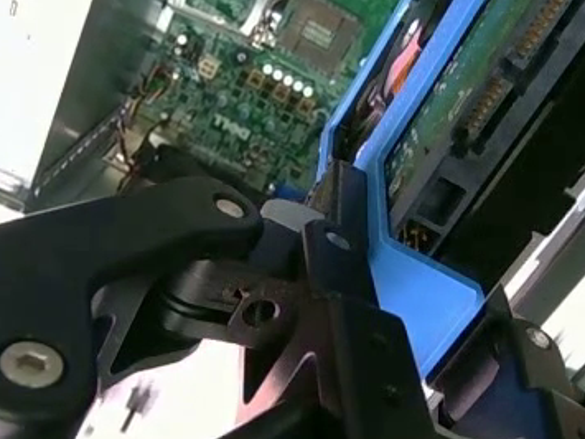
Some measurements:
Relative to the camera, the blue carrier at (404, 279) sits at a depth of 5 inches.
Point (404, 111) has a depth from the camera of 6 inches.
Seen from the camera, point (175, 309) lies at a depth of 4 inches.
